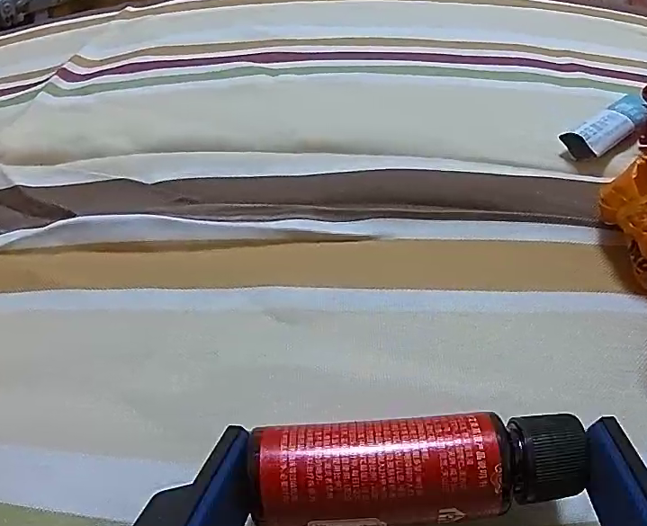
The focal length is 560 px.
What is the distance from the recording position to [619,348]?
0.480 ft

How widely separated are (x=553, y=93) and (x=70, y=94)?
0.859ft

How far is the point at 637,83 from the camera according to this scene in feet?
0.895

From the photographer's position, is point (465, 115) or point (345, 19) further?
point (345, 19)

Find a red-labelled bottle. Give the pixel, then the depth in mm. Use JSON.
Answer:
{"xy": [377, 473], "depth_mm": 100}

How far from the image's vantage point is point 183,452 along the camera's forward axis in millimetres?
133

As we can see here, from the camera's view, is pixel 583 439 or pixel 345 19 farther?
pixel 345 19

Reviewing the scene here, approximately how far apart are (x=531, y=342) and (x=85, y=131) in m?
0.222

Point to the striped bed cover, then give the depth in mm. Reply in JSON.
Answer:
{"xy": [323, 320], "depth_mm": 161}

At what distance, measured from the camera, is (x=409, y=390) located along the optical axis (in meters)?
0.142

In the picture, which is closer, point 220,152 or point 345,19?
point 220,152

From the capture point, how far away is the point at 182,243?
0.188 m

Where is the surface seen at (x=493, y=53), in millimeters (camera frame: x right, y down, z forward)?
(94, -123, 293)

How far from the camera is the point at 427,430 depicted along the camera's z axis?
0.345ft

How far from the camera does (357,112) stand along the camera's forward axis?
0.801 ft

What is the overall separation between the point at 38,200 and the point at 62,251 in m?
0.039

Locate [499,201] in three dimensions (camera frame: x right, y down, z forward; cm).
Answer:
(6.4, -2.3, 19.5)

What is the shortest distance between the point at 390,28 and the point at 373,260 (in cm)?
20.3

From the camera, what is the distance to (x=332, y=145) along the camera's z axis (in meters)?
0.225
